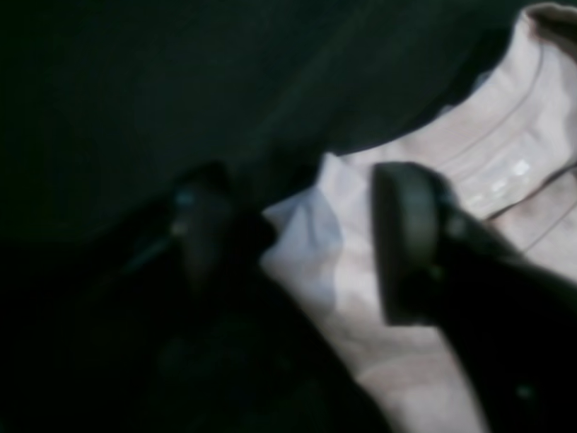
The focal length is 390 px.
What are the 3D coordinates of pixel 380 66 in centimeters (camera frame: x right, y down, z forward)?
(4.1, -6.7, 16.9)

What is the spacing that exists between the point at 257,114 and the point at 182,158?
35 millimetres

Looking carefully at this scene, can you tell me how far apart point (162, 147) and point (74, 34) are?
0.046 meters

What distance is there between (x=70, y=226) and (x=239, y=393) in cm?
9.7

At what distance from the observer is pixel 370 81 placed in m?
0.169

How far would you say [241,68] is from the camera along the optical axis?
0.150 meters

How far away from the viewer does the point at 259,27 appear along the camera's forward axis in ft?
0.492

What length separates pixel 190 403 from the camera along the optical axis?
0.164 m

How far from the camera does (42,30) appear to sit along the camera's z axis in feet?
0.423

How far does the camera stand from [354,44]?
16.4 centimetres

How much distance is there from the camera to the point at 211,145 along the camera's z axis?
0.151 meters

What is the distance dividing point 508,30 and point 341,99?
0.104m

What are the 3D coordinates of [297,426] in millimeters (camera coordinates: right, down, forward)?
(4, 98, 182)

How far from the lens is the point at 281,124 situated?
15.9 centimetres

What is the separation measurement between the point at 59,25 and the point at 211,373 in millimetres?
142

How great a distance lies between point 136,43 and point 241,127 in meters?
0.047

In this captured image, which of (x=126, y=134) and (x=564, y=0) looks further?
(x=564, y=0)

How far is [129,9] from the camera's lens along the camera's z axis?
13.6cm

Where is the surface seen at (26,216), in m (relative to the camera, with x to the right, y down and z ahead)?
(-0.089, 0.000, 0.136)

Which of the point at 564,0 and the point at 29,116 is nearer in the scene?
the point at 29,116
